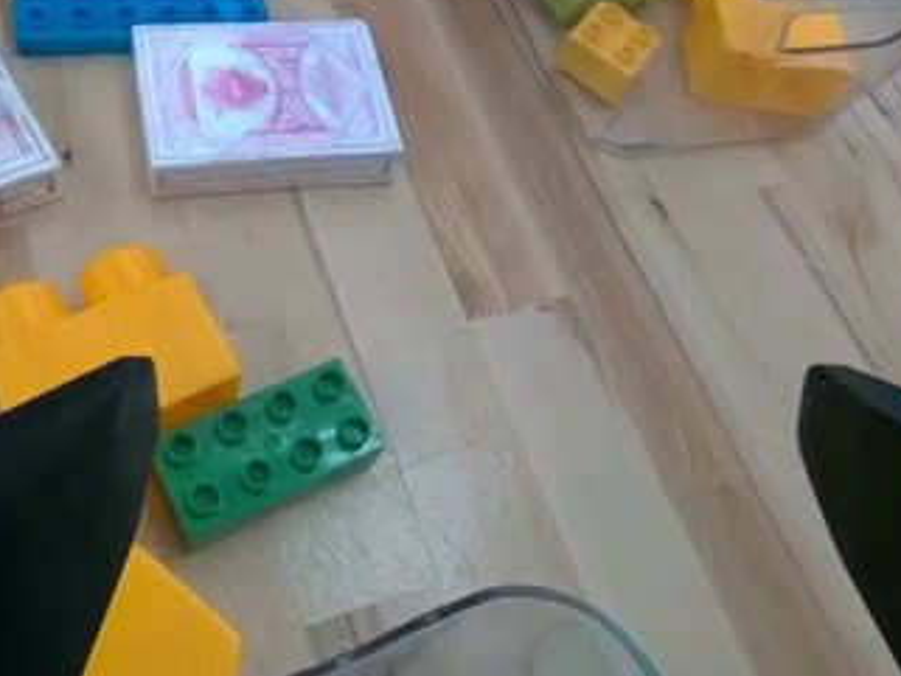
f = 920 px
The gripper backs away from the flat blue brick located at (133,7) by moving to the right.
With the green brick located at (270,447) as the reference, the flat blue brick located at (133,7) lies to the left in the picture.
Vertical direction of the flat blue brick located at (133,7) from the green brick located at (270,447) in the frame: up
